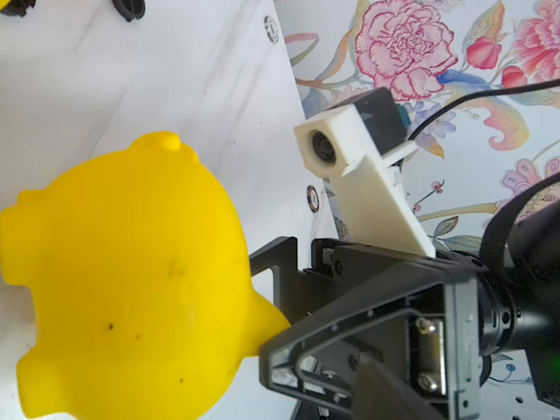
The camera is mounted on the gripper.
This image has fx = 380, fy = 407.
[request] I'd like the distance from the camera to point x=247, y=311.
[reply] approx. 14.9 centimeters
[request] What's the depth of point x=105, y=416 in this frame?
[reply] approx. 12.4 centimeters
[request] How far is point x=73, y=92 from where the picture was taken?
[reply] approx. 22.2 centimeters
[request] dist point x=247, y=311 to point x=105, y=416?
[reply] approx. 6.0 centimeters
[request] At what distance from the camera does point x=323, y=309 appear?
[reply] approx. 16.4 centimeters
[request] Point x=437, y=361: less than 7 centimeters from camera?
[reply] no
